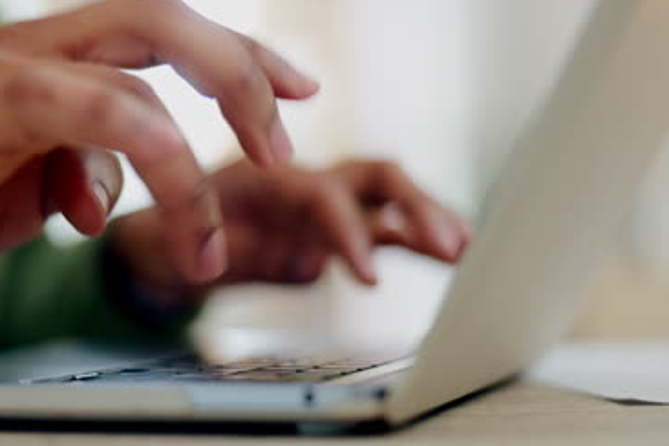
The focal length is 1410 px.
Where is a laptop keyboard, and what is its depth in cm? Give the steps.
Position in the image: (231, 370)
Endpoints: (30, 381), (406, 366)
Span in pixels = √((406 - 30)² + (381 - 366)²) = 376 px
Physical span ≈ 11.5 cm
Depth = focal length · physical span / span in pixels = 1410 · 11.5 / 376 = 43.1 cm
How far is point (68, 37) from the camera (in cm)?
47.0
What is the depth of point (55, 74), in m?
0.419
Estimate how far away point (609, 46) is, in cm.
37.9
